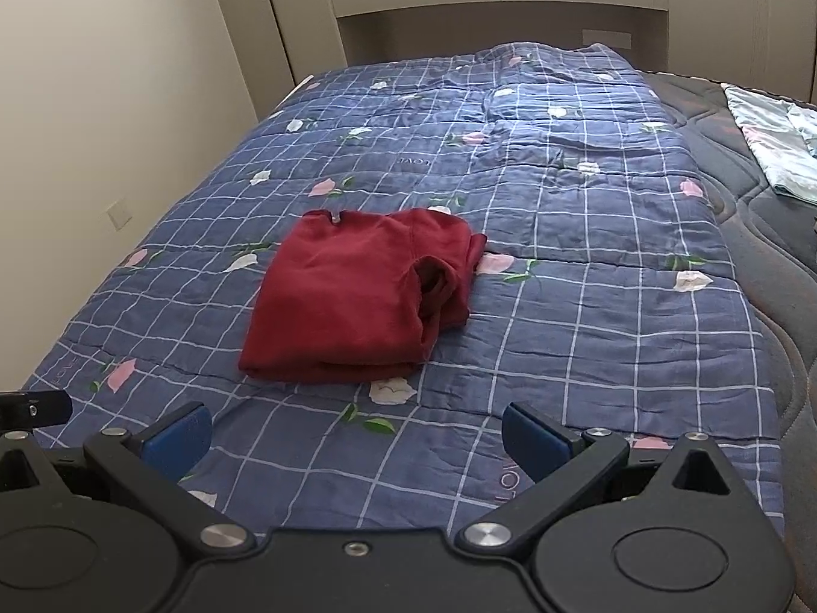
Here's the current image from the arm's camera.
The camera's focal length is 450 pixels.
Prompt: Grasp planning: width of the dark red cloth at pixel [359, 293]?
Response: 22.9 centimetres

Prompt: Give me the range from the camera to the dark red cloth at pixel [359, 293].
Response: 46.9 centimetres

